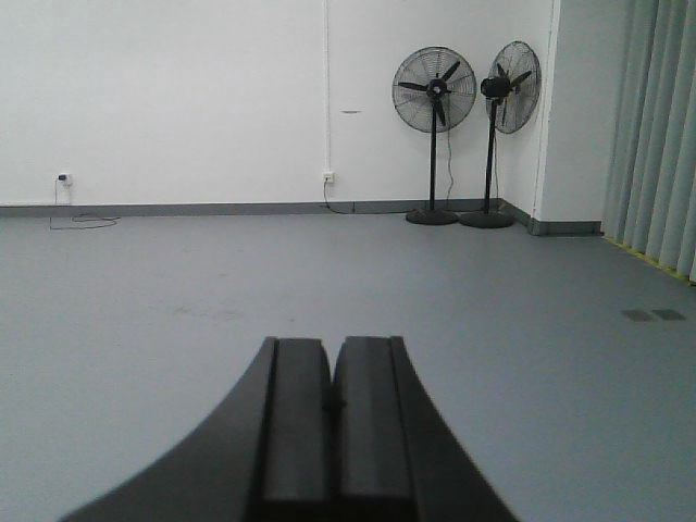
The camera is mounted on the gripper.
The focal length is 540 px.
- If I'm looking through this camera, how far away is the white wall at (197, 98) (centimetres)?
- Somewhere near 417.0 cm.
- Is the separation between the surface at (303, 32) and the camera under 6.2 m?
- Yes
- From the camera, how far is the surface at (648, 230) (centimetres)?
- Maybe 309.8 cm.
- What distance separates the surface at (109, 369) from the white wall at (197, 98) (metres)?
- Around 2.660 m, point to point.
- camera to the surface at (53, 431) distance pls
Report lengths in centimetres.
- Close to 166.9 cm.
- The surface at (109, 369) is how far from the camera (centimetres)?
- I'd estimate 203.2 cm.
